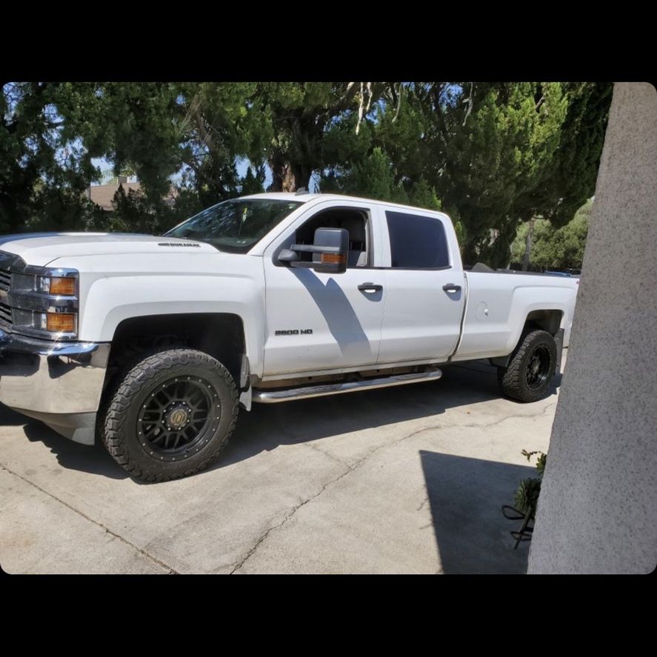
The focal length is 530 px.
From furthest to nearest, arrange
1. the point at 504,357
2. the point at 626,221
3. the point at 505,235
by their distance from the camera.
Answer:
1. the point at 505,235
2. the point at 504,357
3. the point at 626,221

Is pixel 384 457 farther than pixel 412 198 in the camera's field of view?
No

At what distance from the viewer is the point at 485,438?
493 cm

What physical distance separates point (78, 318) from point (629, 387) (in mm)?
2815

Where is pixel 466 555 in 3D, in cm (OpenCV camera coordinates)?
(80, 131, 306)

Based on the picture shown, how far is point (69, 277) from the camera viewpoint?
3.07 meters

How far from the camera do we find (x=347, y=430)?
484 centimetres

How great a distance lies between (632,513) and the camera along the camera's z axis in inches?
70.9

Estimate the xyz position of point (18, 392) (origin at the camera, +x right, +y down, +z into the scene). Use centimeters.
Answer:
(-184, 38, 315)

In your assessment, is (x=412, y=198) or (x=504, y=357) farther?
(x=412, y=198)

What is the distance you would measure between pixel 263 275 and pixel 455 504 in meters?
2.08

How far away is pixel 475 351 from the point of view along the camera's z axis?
5.52 metres

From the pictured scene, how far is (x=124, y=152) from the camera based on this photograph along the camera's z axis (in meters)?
6.96

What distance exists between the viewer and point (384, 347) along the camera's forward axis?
4.64 m

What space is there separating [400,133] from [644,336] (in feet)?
32.7

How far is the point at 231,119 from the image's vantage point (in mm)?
7867

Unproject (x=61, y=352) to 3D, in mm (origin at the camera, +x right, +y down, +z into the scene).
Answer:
(-1535, 136, 3055)

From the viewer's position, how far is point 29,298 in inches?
124

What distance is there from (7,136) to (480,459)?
5.88 meters

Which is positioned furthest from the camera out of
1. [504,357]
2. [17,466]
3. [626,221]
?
[504,357]

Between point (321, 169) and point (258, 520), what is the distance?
897 centimetres

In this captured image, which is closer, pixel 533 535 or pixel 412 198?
pixel 533 535

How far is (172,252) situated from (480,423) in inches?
137
